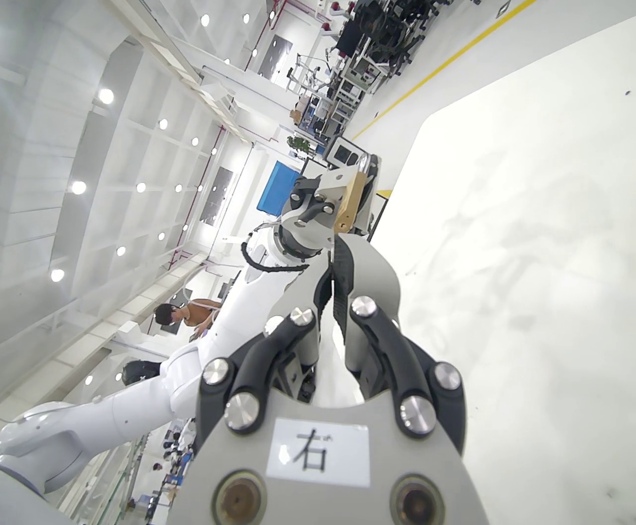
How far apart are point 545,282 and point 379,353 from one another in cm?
22.7

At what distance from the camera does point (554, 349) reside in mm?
185

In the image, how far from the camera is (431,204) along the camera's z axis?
42.2 centimetres

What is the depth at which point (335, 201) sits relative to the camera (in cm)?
19.7

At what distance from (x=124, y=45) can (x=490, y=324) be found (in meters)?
4.909

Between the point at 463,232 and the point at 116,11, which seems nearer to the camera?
the point at 463,232

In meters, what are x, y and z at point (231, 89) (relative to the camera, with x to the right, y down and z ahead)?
(-1.880, -3.228, 4.666)

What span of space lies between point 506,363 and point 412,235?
0.259 meters

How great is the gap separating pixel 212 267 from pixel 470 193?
671.6 centimetres

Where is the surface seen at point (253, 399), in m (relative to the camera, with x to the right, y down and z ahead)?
(-0.020, 0.041, 0.063)

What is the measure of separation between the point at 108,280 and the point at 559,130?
6.114 meters

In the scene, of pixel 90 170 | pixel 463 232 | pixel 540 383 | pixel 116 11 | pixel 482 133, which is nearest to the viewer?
pixel 540 383

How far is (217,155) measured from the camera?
607.5 centimetres

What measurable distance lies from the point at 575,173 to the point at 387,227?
1.109 feet

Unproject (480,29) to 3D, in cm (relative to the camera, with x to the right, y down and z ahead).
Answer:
(134.2, -191.2, 195.1)

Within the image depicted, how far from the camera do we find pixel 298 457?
5.7 centimetres

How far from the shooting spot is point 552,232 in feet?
0.722

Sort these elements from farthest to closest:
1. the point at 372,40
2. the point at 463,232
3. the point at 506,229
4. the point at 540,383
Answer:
the point at 372,40, the point at 463,232, the point at 506,229, the point at 540,383

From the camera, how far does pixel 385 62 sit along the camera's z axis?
4227mm

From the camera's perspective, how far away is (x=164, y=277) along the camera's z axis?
18.668 ft

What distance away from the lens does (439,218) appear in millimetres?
387

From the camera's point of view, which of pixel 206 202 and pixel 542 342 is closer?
pixel 542 342

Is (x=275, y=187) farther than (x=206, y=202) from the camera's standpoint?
No
